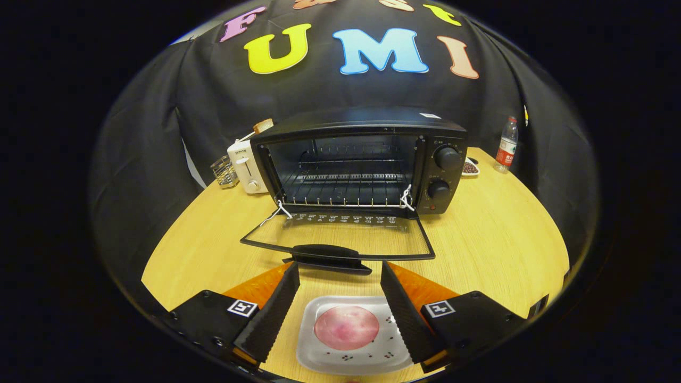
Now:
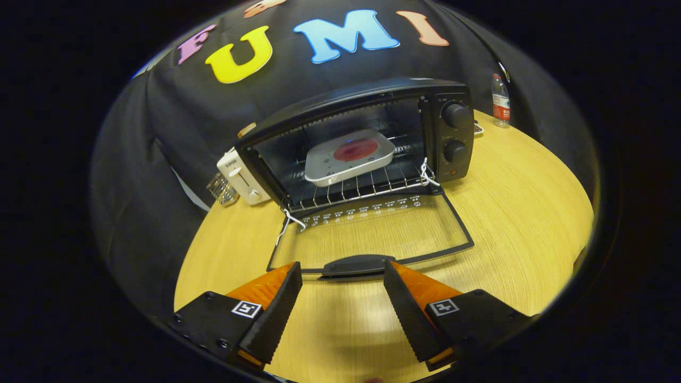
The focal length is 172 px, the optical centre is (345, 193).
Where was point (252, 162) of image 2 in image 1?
[261, 158]
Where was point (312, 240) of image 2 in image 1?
[296, 234]
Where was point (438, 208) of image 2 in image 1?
[410, 233]
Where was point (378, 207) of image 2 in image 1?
[358, 219]
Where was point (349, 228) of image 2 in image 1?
[327, 233]
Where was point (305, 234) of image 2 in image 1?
[291, 228]
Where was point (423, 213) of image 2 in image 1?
[395, 235]
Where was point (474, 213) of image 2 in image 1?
[441, 243]
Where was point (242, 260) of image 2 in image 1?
[227, 240]
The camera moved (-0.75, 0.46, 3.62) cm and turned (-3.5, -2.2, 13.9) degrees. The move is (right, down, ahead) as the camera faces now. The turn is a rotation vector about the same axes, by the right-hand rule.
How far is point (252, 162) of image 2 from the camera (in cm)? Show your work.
Same point in image 1: (261, 158)
Lens distortion: too large to triangulate
Estimated depth: about 20.9 cm
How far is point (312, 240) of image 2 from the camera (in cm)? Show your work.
Same point in image 1: (296, 234)
Lens distortion: too large to triangulate
Estimated depth: about 23.8 cm
